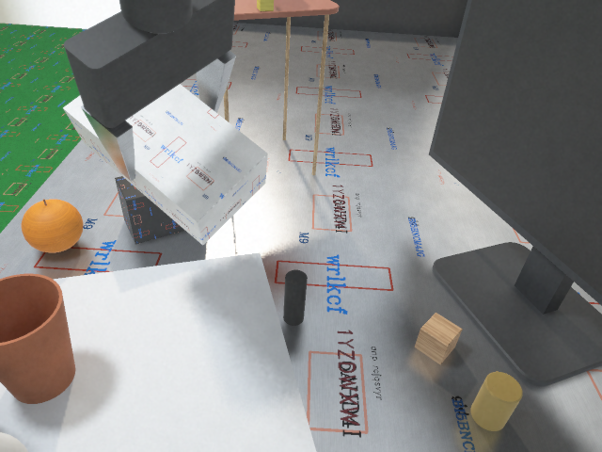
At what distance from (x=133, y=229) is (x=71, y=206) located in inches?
3.49

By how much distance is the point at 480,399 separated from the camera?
481 mm

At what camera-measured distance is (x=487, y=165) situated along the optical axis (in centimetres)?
64.1

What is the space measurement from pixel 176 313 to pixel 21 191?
2200 mm

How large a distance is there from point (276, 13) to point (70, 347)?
49.6 centimetres

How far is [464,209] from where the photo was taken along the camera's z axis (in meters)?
0.806

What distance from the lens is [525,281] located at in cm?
62.8

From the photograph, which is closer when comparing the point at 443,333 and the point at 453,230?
the point at 443,333

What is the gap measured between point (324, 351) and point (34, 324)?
0.323 meters

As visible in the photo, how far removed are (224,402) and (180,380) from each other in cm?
5.7

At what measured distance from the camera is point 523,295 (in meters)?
0.635

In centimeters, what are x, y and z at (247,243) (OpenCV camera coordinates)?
(-8.0, 2.6, 70.4)

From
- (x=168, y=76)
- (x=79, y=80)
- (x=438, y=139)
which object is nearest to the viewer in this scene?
(x=79, y=80)

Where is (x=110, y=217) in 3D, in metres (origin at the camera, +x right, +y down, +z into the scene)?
(-0.301, -0.014, 0.736)

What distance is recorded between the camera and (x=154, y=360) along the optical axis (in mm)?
534

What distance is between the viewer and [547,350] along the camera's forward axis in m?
0.563

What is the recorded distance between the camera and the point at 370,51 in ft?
4.788

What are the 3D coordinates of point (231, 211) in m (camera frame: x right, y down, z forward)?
(-0.069, -0.014, 0.462)

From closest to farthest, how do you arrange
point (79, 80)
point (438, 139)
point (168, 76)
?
point (79, 80), point (168, 76), point (438, 139)

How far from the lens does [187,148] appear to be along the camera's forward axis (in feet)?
1.413

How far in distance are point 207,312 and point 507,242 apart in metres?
0.467
